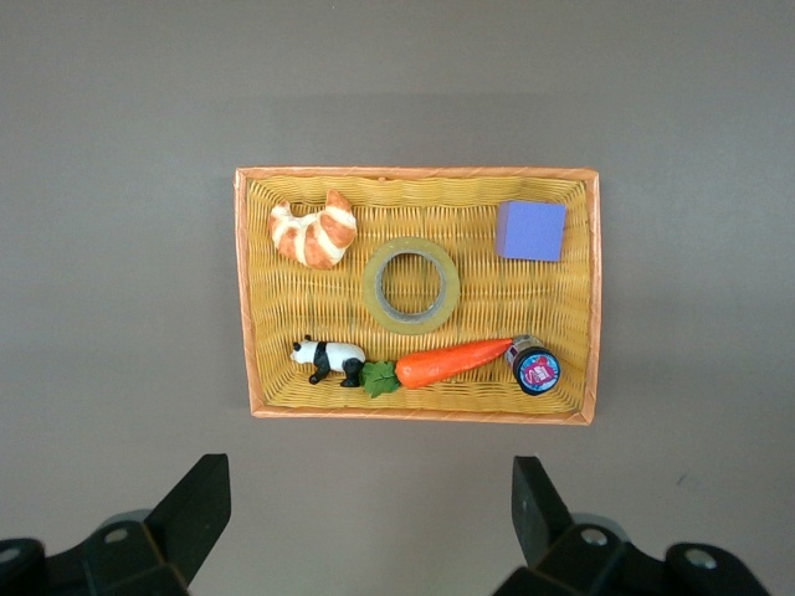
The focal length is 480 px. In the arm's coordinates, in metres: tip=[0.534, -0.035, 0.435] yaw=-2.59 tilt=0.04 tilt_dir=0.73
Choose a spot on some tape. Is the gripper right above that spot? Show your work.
Tape: at (406, 323)
Spot straight below the gripper: (407, 323)
Gap right in the picture ≈ -0.001 m
Gap up in the picture ≈ 0.001 m
Picture right, in the arm's axes = (cos(yaw), sin(yaw)) = (cos(-2.59), sin(-2.59)) = (-0.852, -0.524)
Picture up, in the arm's axes = (-sin(yaw), cos(yaw)) = (0.524, -0.852)
Move = gap right · picture right + gap up · picture up = -0.001 · (-0.852, -0.524) + 0.001 · (0.524, -0.852) = (0.001, 0.000) m
Goal = tip + move = (0.534, -0.035) + (0.001, 0.000) = (0.535, -0.035) m
Length of the move = √(0.001² + 0.000²) = 0.001 m
Lined up (within 0.02 m)? 0.001 < 0.02, so yes
